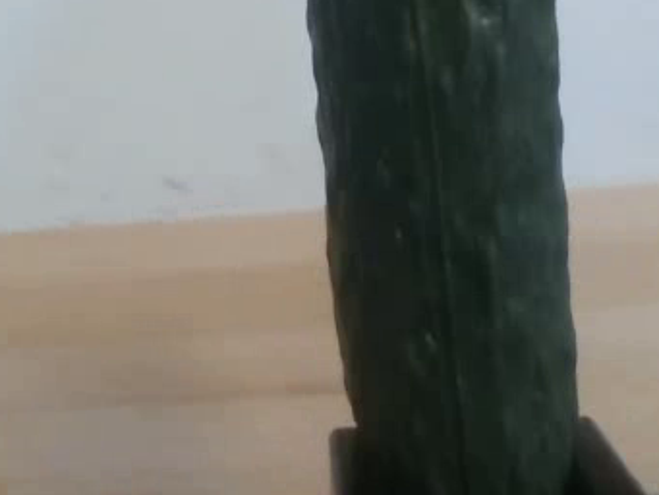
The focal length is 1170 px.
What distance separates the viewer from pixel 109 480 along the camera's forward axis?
386 mm

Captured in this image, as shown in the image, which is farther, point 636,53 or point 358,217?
point 636,53

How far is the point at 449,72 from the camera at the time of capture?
5.94 inches

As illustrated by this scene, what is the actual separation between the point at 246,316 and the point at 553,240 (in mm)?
260

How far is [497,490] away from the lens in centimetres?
15.7

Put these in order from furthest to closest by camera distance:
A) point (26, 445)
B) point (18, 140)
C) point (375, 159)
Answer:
point (18, 140)
point (26, 445)
point (375, 159)

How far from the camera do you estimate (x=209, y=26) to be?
47.0cm

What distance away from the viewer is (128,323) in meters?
0.409

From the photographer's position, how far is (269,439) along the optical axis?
0.393 m

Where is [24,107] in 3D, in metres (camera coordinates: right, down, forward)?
(-0.120, -0.055, 0.457)

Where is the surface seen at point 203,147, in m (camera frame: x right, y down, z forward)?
(-0.049, -0.039, 0.453)

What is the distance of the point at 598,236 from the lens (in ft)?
1.394

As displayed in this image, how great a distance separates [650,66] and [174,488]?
238mm

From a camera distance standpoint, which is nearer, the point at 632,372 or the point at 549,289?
the point at 549,289

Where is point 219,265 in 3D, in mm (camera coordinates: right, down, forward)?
(-40, 7, 419)

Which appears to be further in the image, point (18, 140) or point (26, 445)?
point (18, 140)

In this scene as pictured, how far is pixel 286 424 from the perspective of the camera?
1.296 ft

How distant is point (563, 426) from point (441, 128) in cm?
4.4

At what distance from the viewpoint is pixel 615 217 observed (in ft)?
1.403

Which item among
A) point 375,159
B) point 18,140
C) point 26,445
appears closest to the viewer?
point 375,159

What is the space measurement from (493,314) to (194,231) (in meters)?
0.279

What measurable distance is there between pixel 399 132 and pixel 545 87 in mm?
21
